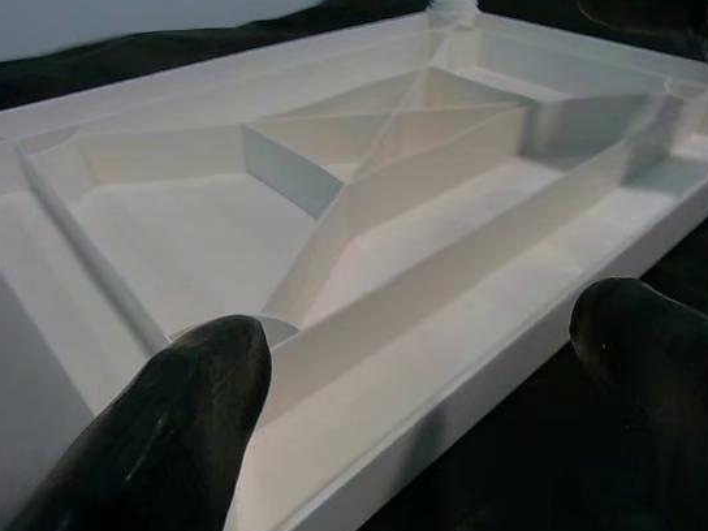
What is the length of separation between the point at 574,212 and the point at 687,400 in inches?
7.69

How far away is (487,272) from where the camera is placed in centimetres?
21.2

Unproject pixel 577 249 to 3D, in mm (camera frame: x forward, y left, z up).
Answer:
(227, -99, 7)

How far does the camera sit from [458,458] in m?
0.168

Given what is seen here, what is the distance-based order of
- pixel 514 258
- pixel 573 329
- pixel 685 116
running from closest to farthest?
pixel 573 329 → pixel 514 258 → pixel 685 116

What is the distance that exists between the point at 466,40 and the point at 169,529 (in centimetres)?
47.5

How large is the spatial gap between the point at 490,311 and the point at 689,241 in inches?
5.73

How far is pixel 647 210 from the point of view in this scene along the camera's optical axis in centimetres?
26.0

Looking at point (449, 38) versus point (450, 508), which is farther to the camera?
point (449, 38)

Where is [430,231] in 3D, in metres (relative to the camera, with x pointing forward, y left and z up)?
(0.245, -0.036, 0.016)

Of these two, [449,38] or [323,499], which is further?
[449,38]

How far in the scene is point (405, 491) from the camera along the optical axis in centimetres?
16.1

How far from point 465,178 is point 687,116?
157 millimetres

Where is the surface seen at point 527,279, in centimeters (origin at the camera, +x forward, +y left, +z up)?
(21.1, -7.1, -0.5)

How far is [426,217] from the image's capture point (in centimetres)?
25.5

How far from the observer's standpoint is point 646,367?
7.8 cm

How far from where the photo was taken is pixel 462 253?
19.9 centimetres

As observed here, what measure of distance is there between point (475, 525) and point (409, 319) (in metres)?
0.068

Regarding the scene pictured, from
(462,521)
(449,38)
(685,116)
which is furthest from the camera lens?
(449,38)

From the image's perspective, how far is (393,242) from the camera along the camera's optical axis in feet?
0.793

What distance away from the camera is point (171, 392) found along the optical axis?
6.9cm

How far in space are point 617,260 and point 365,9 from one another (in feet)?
1.478

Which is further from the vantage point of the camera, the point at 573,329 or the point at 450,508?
the point at 450,508
